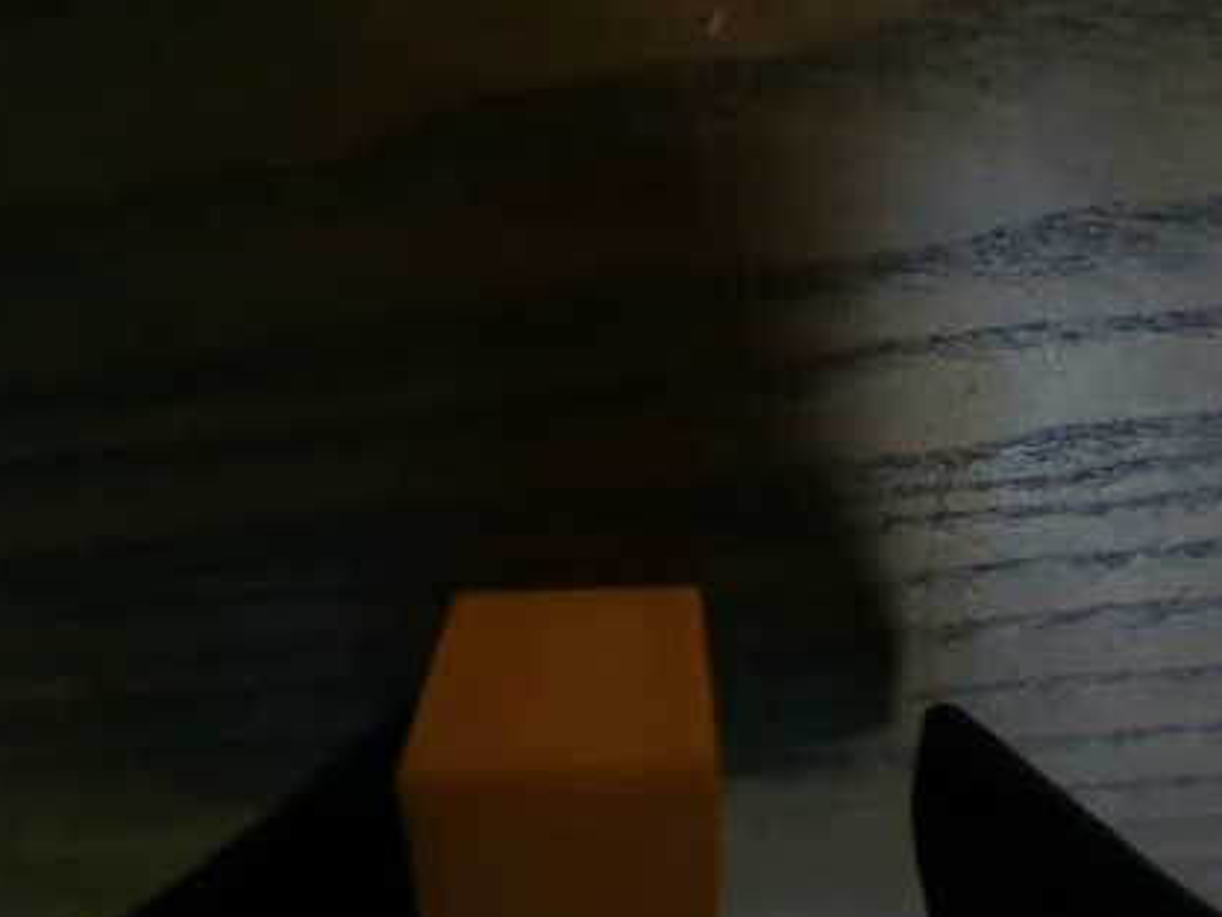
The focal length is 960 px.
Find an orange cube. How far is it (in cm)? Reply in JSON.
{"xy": [562, 771], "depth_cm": 7.0}
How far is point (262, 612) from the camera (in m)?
0.097
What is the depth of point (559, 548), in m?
0.095
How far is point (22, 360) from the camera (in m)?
0.087
